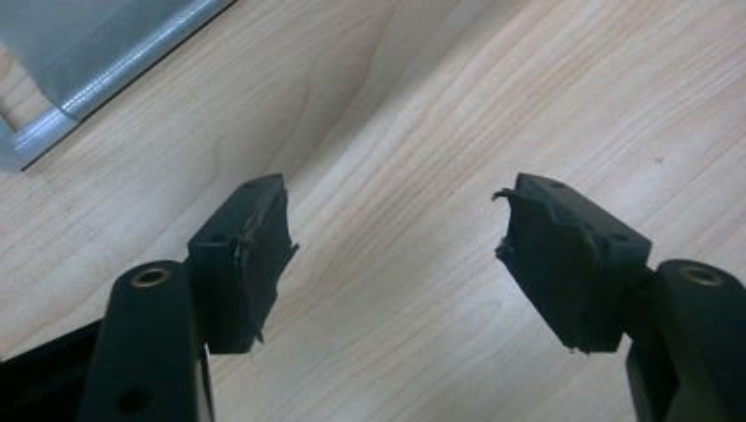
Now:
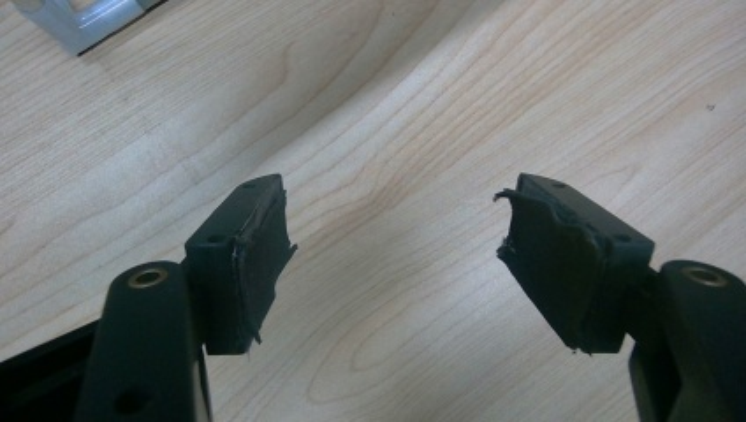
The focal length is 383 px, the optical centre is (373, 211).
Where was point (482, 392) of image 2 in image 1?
out of view
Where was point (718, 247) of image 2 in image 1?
hidden
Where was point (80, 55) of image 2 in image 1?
[23, 170]
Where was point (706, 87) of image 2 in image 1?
[653, 138]
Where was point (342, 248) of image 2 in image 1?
[284, 341]
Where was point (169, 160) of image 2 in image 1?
[113, 266]
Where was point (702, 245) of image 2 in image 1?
hidden
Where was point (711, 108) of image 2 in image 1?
[661, 160]
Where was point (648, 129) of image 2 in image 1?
[594, 189]
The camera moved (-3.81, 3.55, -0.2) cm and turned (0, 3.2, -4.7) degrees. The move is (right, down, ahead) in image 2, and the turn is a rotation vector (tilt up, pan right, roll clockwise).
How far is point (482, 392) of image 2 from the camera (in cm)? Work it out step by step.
In image 1: out of view, so can't triangulate
Estimated depth ~ 15.8 cm
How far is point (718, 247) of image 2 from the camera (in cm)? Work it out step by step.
In image 1: hidden, so can't triangulate
Estimated depth ~ 16.9 cm
